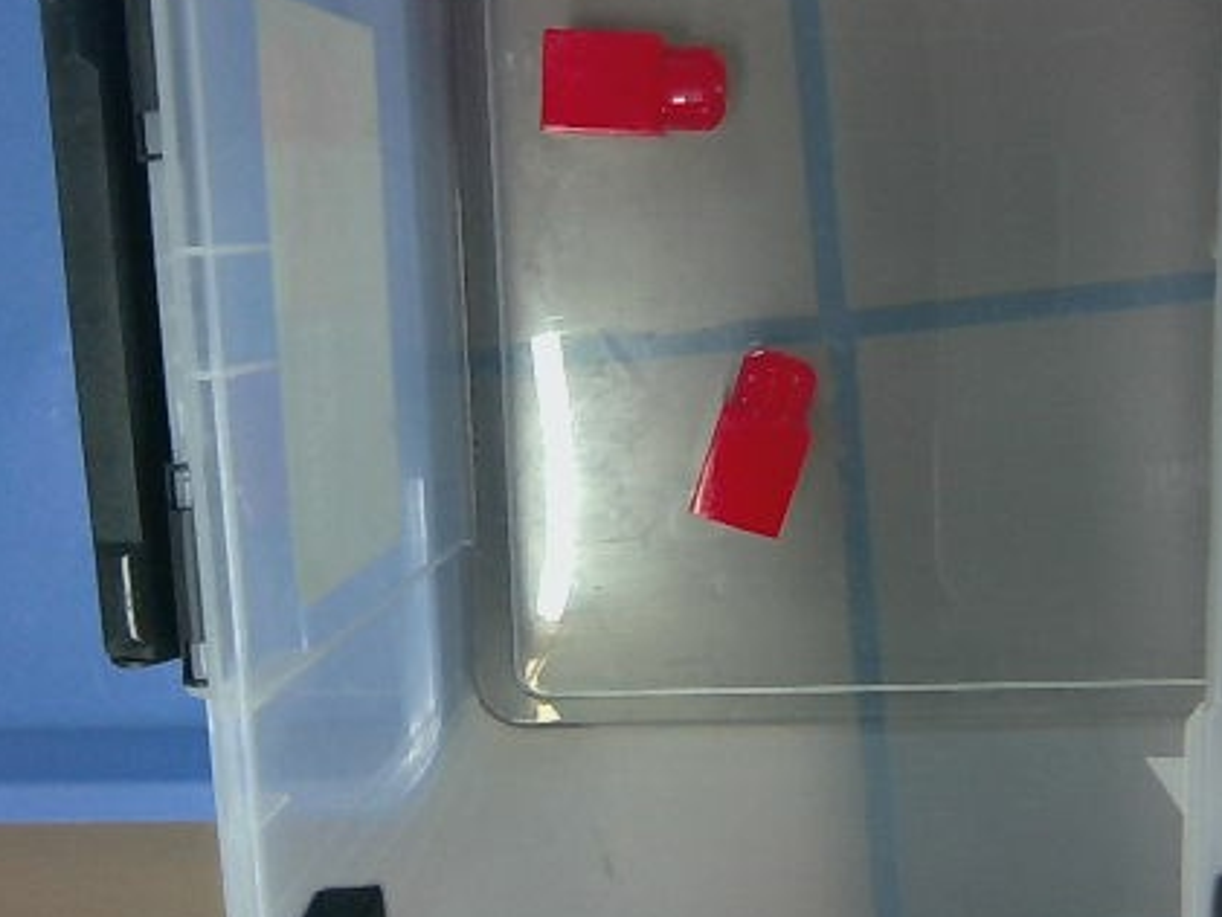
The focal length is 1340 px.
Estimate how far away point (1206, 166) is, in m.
0.444
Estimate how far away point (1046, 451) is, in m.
0.461
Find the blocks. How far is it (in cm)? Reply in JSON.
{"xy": [759, 442], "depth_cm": 44.0}
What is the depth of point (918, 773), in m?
0.460
